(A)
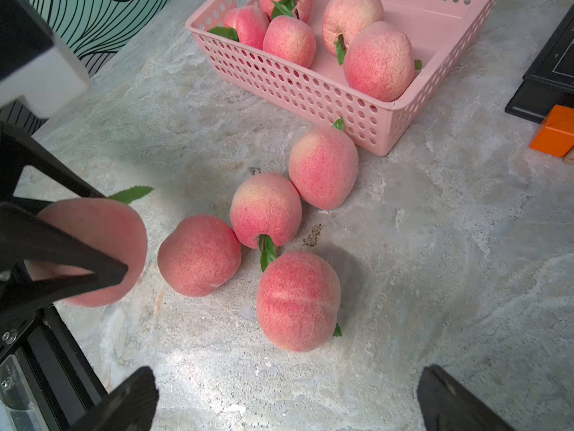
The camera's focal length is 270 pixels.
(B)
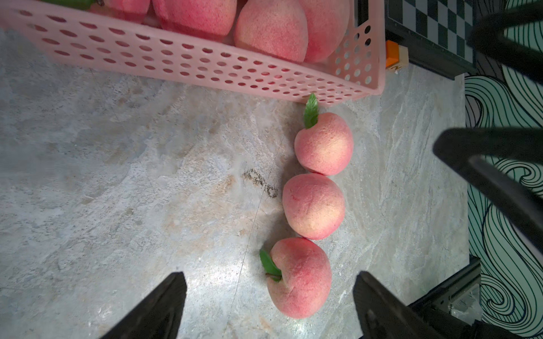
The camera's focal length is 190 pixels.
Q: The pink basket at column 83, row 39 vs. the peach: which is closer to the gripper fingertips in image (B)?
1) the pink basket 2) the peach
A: 2
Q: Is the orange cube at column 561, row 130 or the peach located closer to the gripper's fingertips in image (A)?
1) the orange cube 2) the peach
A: 2
